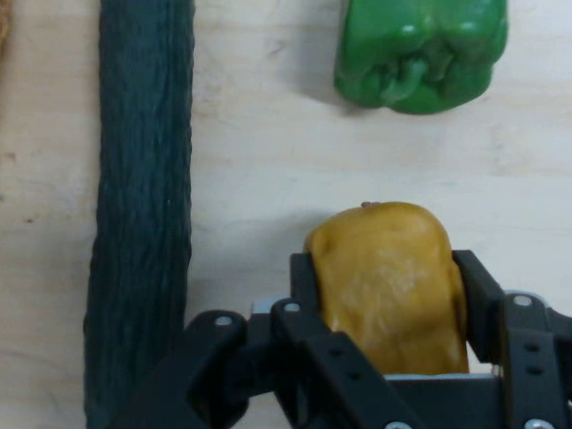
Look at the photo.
Question: Does the pepper at (422, 42) appear deeper in the image than the point at (34, 167)?
Answer: No

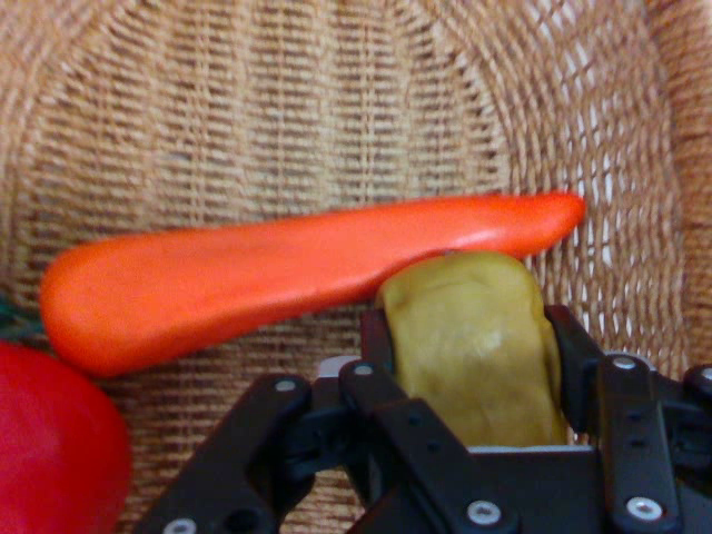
Question: Does the orange carrot at (278, 274) appear deeper in the image than the red vegetable at (45, 445)?
Answer: Yes

